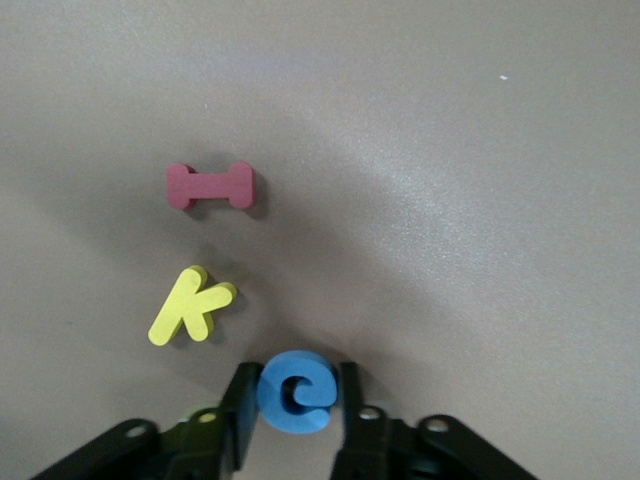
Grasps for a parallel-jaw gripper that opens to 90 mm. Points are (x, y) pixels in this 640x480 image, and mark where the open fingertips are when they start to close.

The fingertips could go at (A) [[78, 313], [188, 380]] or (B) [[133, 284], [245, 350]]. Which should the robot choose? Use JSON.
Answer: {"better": "B", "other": "misses"}

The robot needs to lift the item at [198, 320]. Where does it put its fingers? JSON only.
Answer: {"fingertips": [[144, 283], [242, 339]]}

